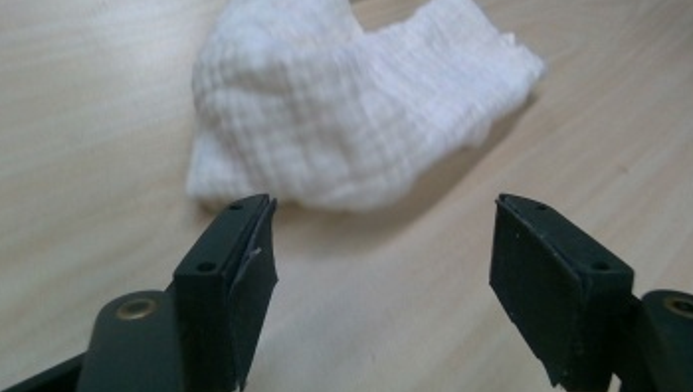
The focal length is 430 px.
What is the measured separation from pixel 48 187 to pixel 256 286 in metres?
0.123

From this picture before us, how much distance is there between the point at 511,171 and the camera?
0.211 meters

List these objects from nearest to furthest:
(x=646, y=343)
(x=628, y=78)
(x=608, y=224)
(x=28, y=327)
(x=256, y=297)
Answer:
(x=646, y=343)
(x=256, y=297)
(x=28, y=327)
(x=608, y=224)
(x=628, y=78)

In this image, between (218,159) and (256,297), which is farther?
(218,159)

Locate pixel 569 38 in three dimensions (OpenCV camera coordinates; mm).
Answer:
(153, -109, 296)

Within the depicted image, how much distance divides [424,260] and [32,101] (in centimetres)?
17.8

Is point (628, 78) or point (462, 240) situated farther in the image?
point (628, 78)

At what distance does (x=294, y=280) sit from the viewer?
0.157 meters

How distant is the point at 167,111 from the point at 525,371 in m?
0.180

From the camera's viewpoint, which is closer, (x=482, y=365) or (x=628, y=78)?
(x=482, y=365)

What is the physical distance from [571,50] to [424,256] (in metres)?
0.205

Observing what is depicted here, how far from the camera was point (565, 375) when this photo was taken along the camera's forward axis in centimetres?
7.3

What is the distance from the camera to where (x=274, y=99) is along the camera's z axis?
0.151 metres

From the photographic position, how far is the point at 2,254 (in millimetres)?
143

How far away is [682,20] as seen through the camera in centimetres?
34.8

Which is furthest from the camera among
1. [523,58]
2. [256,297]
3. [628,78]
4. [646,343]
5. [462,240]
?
[628,78]

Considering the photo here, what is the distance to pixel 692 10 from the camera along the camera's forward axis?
36.3 centimetres

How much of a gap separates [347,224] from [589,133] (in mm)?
156

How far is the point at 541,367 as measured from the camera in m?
0.155

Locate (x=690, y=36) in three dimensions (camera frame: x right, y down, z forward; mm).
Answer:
(267, -124, 335)

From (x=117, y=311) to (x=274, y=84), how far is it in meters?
0.100

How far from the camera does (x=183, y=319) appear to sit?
71 millimetres

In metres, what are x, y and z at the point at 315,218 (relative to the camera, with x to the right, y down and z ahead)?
(-0.012, 0.009, 0.174)
